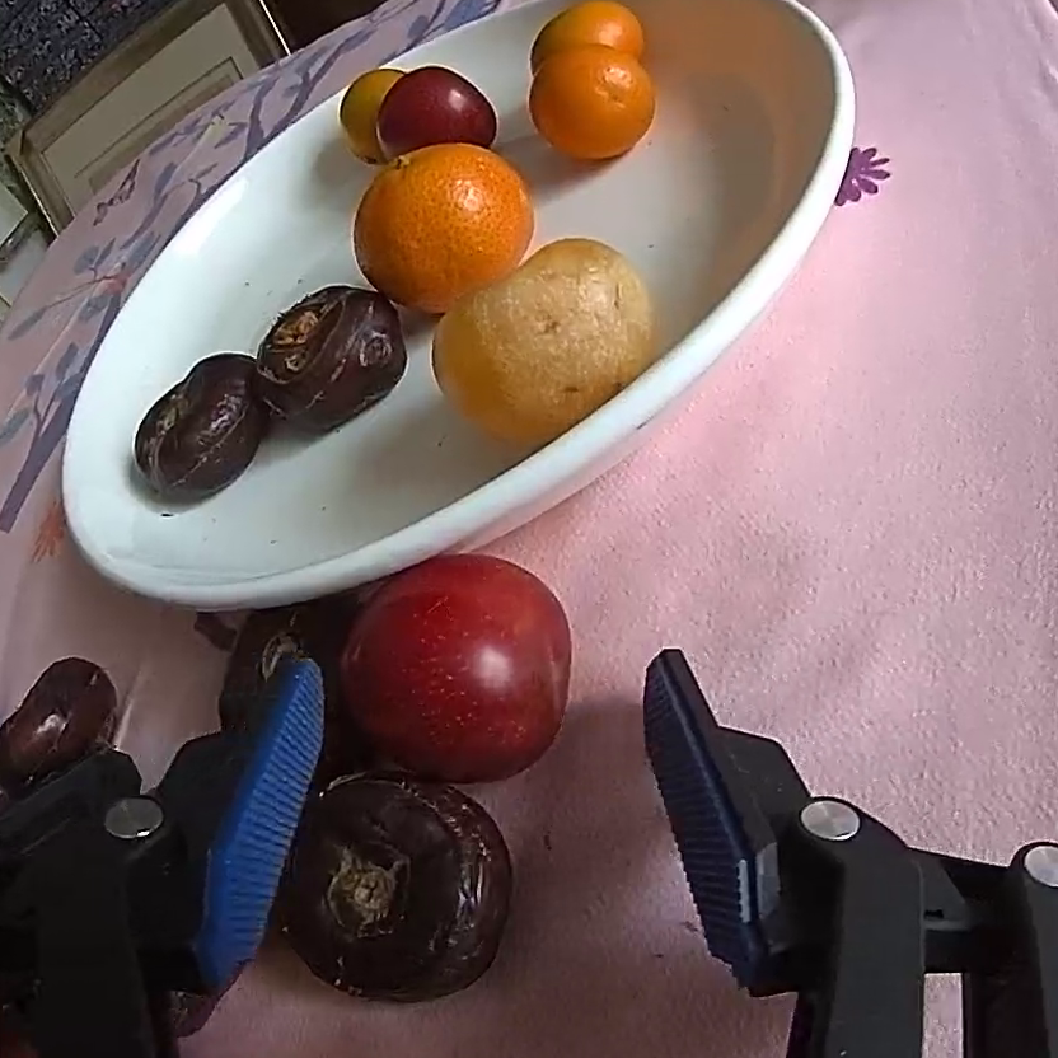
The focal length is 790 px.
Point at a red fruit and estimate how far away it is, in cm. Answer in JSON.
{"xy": [457, 668], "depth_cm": 11.4}
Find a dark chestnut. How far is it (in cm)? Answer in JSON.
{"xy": [399, 884], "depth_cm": 10.8}
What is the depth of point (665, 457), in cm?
15.6
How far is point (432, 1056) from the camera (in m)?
0.105
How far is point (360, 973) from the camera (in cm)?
10.3
